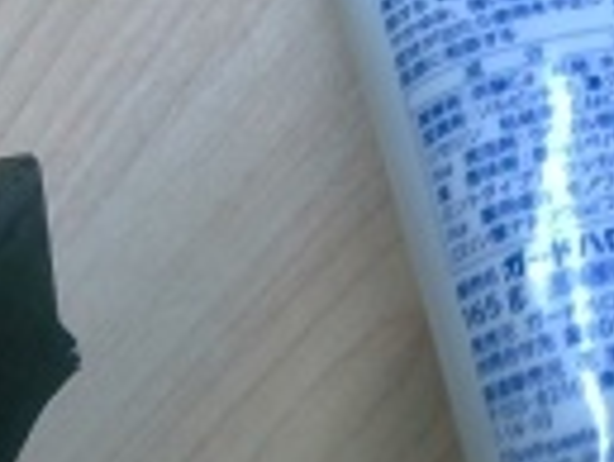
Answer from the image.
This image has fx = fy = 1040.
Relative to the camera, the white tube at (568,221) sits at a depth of 11 centimeters.
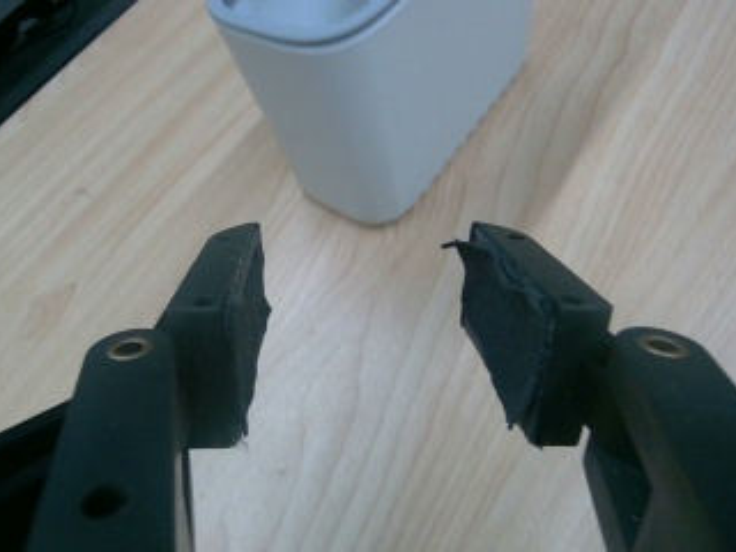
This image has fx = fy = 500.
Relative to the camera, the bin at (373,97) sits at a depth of 18 centimeters.
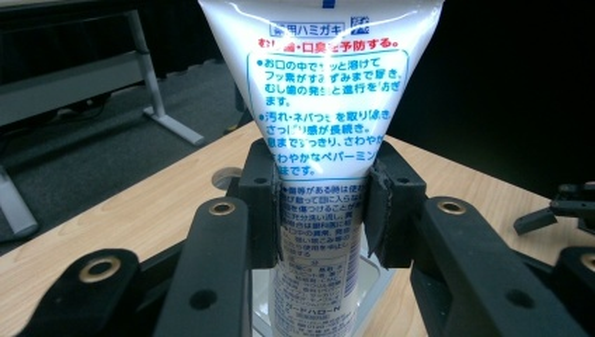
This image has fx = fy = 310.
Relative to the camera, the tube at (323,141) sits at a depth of 9 centimeters.
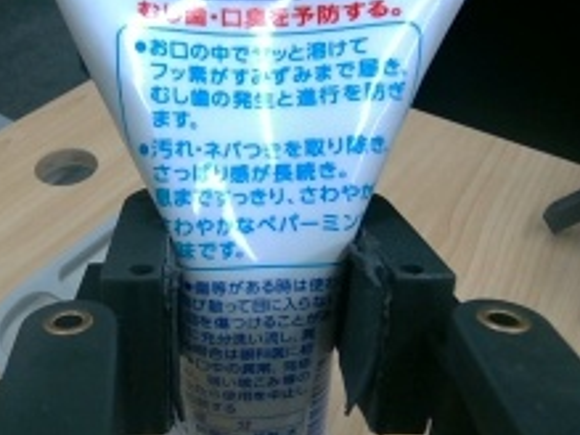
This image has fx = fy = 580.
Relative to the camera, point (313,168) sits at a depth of 9 centimeters.
